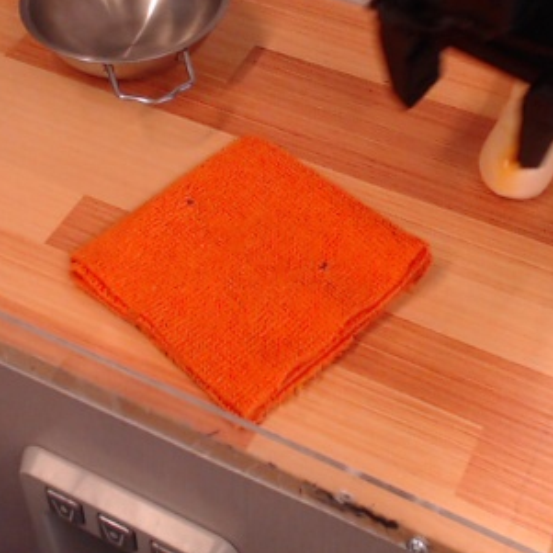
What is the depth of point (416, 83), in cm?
45.9
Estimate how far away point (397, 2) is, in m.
0.429
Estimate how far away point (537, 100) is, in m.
0.401
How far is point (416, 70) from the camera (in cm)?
45.3
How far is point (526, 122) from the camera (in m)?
0.414
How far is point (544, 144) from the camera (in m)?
0.416
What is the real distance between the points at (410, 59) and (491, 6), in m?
0.059
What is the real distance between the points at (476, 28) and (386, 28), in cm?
4.4
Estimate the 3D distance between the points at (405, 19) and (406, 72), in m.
0.026
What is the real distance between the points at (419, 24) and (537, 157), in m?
0.068
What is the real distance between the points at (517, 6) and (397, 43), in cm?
5.8
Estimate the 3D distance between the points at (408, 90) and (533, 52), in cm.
6.1
